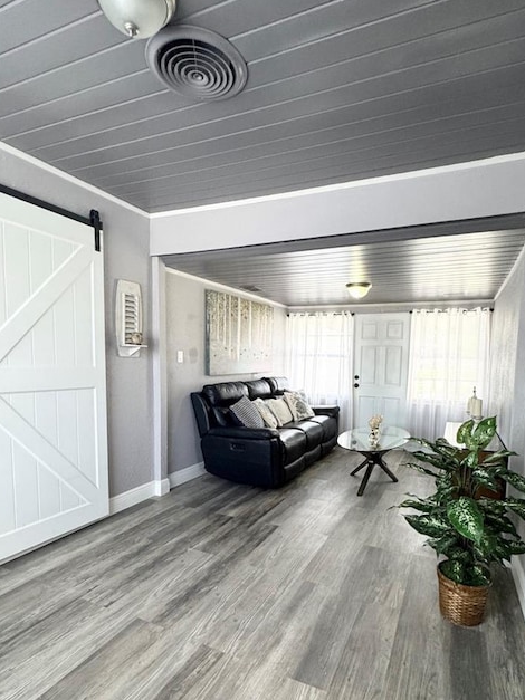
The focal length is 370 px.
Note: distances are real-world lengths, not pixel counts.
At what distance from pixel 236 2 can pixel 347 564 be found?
262 cm

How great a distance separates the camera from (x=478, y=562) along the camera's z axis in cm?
153

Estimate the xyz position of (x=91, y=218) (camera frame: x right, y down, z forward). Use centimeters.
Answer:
(-118, -88, 281)

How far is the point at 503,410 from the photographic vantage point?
3.10 metres

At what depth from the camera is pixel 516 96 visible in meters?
1.58

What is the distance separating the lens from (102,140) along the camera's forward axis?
2202 millimetres

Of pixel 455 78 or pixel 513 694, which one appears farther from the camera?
pixel 455 78

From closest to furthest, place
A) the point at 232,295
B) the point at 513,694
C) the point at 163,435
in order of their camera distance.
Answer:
the point at 513,694 < the point at 163,435 < the point at 232,295

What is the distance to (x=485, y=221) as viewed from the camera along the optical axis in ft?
6.80

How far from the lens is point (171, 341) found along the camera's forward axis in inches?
150

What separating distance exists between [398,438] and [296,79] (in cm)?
323

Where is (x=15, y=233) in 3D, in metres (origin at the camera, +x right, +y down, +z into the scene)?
(-1.43, -0.65, 2.37)

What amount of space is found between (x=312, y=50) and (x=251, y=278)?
292 centimetres

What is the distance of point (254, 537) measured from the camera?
2.46m

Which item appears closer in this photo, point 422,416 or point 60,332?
point 60,332

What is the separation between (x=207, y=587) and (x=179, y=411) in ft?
6.88

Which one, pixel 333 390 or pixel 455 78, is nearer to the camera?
pixel 455 78

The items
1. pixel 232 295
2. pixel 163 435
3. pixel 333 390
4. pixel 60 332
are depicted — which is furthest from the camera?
pixel 333 390

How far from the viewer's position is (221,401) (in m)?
4.07

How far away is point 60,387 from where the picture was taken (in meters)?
2.54

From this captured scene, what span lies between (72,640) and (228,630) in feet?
2.26

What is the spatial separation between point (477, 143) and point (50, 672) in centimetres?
308

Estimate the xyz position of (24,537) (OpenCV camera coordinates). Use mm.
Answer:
(-1461, 1179, 2254)
